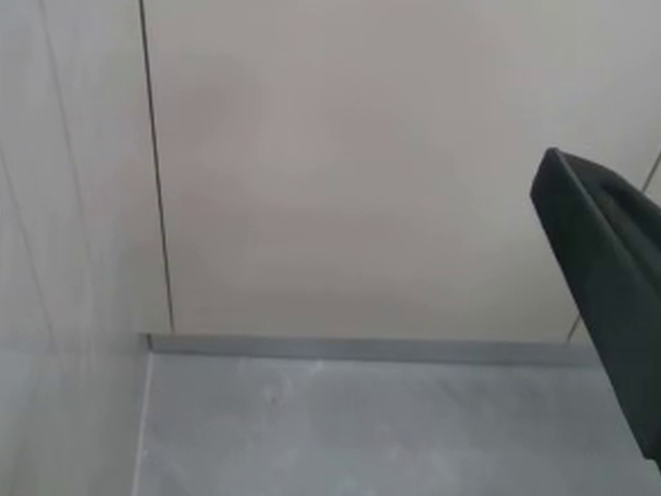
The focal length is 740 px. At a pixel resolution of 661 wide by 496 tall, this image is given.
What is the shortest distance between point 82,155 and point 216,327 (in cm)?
31.8

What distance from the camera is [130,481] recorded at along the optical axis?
706 mm

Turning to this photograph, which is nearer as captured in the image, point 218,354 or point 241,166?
point 241,166

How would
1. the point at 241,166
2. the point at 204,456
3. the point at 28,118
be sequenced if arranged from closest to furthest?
the point at 28,118, the point at 241,166, the point at 204,456

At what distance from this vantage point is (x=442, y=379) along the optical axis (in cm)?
86.2

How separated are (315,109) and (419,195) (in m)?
0.128

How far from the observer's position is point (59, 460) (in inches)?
17.77

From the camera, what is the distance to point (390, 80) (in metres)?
0.529

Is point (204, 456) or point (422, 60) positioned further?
point (204, 456)

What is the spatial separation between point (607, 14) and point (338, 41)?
177 millimetres

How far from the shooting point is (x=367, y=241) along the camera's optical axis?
2.156ft

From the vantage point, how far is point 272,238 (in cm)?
64.4

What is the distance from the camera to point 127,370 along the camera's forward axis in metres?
0.667

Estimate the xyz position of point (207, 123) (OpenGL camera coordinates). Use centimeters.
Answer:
(-9.3, 9.2, -53.5)

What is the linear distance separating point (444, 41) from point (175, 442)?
19.38 inches

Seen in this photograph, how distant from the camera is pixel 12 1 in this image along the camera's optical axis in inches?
12.55

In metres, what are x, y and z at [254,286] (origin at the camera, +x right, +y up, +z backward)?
(-0.074, -0.036, -0.692)

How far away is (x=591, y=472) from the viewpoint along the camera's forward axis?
81.5 centimetres

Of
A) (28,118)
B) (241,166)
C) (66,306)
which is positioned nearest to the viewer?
(28,118)

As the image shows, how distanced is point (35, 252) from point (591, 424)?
0.667 m

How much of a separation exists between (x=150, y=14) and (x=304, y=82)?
0.120 metres

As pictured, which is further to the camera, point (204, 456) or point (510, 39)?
point (204, 456)

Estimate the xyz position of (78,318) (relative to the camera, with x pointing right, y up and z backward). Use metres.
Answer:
(-0.168, -0.047, -0.473)
